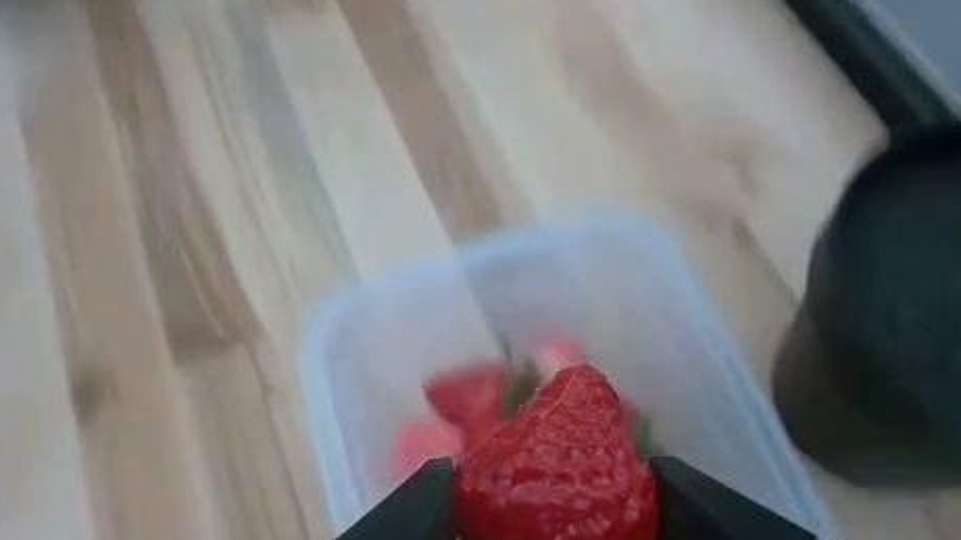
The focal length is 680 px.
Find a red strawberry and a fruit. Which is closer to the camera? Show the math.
Red strawberry: pixel (557, 491), depth ~ 9.0 cm
Fruit: pixel (428, 436), depth ~ 25.1 cm
Comparison: 9.0 < 25.1
Closer: red strawberry
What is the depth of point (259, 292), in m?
0.303
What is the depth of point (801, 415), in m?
0.256
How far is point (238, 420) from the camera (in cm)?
28.0
